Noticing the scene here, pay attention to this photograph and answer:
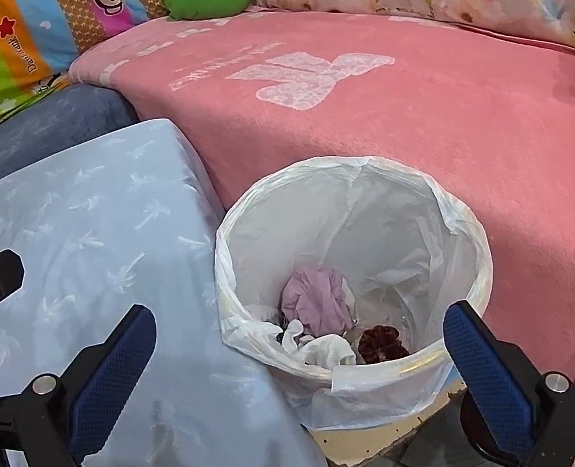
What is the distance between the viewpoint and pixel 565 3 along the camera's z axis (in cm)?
50.5

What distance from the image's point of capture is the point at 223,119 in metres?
0.521

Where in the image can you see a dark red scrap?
[381, 340]

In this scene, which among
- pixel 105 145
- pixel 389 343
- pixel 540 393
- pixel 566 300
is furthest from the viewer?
pixel 105 145

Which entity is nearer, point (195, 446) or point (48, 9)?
point (195, 446)

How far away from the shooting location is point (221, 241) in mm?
323

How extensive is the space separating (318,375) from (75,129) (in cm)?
83.5

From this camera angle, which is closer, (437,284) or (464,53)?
(437,284)

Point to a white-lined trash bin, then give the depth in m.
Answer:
(476,251), 0.281 m

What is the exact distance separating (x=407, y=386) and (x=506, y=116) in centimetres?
38.5

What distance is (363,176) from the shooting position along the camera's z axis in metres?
0.381

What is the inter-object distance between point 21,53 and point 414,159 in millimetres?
1162

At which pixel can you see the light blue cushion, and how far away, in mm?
(79, 228), 399 mm

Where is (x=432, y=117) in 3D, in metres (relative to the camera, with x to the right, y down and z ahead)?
(0.189, -0.150, 0.421)

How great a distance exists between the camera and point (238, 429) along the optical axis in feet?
0.726

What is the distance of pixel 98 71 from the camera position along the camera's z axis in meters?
0.852

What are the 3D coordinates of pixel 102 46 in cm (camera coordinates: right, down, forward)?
(-64.2, -62.5, 97.5)

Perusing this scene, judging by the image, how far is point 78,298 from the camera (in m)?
0.317

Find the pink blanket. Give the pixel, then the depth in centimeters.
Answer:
(499, 136), 37.6 centimeters

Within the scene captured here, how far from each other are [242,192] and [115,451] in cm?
45.0

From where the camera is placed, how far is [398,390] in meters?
0.238
